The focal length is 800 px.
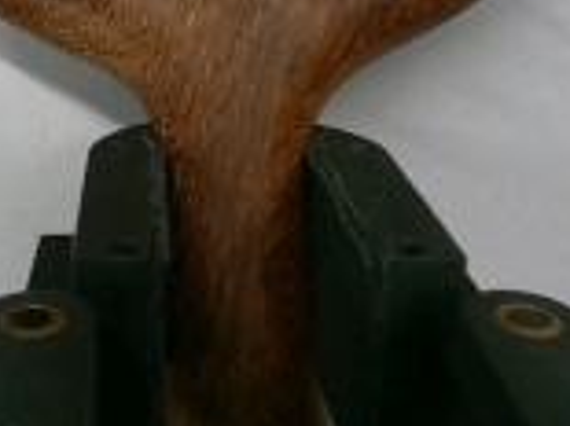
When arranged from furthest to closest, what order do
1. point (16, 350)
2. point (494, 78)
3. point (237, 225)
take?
point (494, 78), point (237, 225), point (16, 350)

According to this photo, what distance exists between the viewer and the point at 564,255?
0.118 meters

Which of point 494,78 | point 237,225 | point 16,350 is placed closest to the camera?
point 16,350

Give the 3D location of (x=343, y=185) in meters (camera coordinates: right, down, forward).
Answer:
(0.005, -0.003, 0.081)

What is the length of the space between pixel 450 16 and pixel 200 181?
0.110 feet

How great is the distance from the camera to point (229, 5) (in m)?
0.084

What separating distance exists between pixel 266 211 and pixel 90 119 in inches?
1.54

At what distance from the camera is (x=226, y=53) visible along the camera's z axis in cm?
8.3

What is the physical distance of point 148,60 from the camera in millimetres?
83

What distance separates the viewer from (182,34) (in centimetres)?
8.3

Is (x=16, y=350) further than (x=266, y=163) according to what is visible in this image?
No

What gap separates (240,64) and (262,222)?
1.7 centimetres

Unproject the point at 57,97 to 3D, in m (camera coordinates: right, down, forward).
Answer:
(-0.033, -0.017, 0.110)

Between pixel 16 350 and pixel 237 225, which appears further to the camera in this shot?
pixel 237 225

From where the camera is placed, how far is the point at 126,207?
74mm

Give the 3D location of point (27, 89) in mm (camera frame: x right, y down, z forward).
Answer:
(-37, -18, 110)

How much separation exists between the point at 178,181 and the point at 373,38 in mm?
26

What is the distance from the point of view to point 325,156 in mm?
86

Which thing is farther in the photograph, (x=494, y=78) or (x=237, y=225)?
(x=494, y=78)

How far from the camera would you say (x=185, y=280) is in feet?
0.276

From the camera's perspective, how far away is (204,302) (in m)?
0.084
